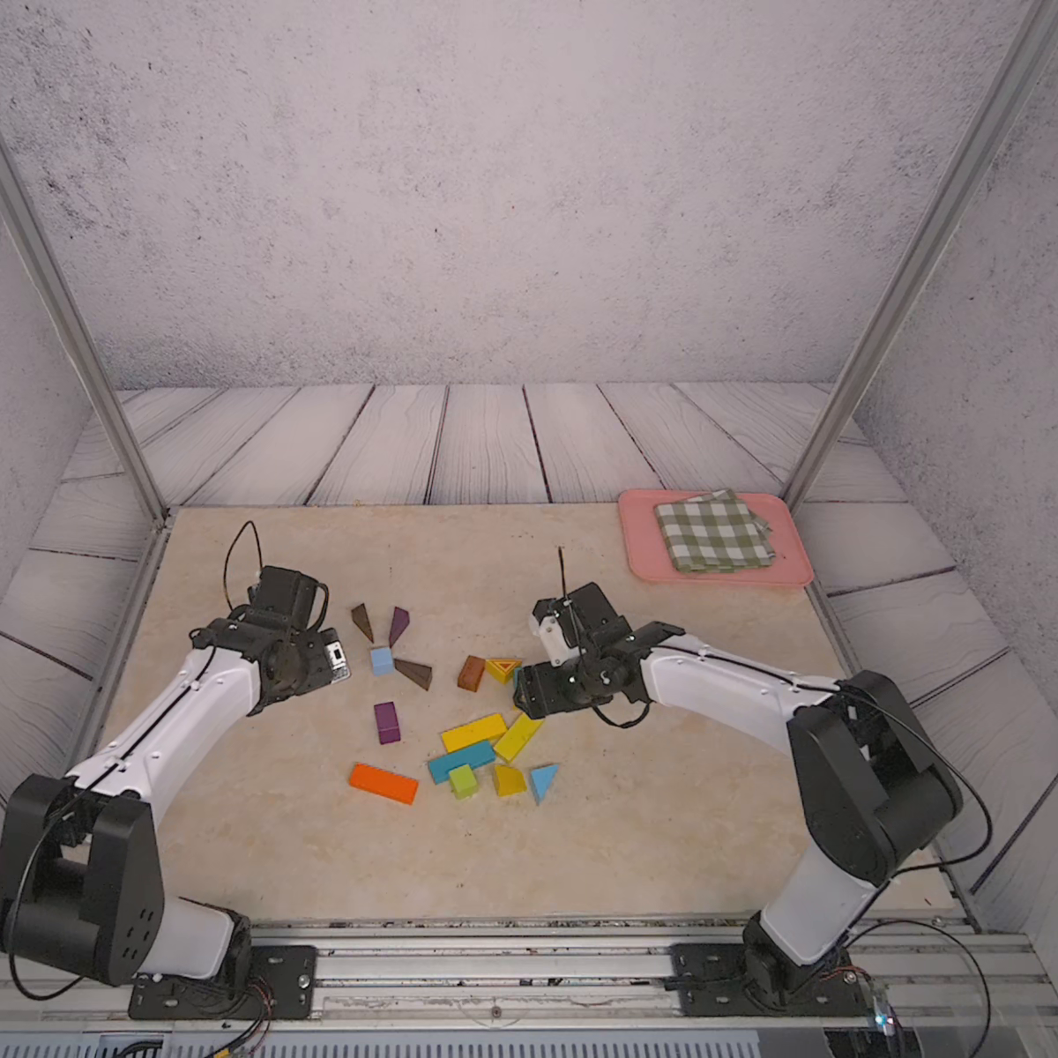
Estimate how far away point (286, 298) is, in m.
0.970
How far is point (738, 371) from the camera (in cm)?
106.4
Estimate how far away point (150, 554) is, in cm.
123.1
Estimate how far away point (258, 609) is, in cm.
69.3
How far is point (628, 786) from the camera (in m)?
0.896
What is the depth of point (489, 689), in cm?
99.2
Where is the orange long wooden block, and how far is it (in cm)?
(364, 778), 91.3 cm
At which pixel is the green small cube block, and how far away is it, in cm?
(463, 779), 88.4 cm
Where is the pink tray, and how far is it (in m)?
(643, 532), 1.198 m
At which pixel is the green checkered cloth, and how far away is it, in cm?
(711, 531), 118.0 cm
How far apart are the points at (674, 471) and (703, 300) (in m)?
0.334
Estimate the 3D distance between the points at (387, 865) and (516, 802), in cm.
18.4
